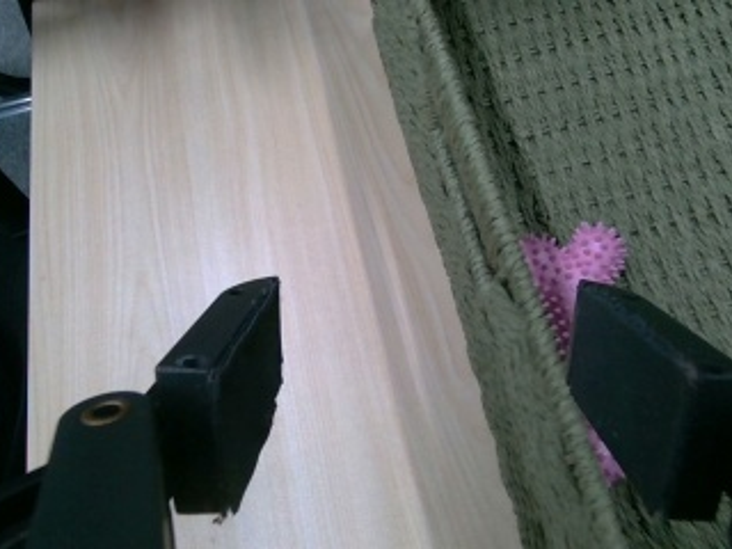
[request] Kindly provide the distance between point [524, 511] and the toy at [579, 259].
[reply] 0.113m
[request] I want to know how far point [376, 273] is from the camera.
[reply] 0.276m
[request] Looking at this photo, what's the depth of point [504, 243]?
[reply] 0.143m
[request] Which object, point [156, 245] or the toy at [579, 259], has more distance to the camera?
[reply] point [156, 245]
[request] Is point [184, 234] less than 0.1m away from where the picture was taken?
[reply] no
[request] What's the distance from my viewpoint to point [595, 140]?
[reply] 0.281m
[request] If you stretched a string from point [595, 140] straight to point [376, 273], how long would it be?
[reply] 0.147m
